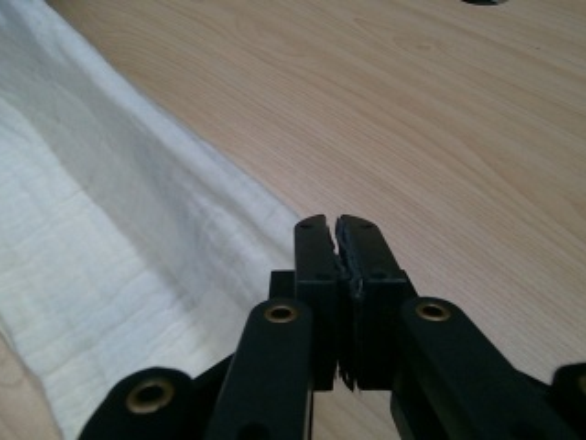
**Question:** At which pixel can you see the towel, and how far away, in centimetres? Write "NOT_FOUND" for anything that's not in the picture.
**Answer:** <50, 211>, 20.9 centimeters

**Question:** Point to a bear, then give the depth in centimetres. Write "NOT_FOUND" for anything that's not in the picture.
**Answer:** NOT_FOUND

